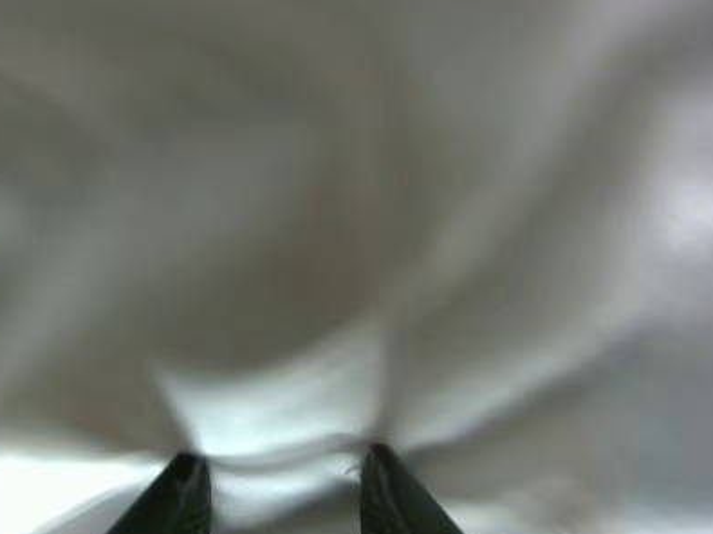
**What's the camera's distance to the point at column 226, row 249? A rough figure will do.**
About 3 in.

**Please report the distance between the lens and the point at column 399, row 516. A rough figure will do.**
About 3 in.

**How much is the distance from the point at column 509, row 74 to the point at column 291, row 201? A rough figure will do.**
About 1 in.

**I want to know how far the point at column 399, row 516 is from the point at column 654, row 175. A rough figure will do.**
About 2 in.

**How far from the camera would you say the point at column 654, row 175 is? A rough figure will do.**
About 3 in.

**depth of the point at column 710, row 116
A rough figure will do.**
About 3 in.

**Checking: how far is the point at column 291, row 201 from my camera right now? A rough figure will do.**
About 3 in.

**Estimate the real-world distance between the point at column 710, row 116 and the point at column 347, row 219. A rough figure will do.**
About 2 in.

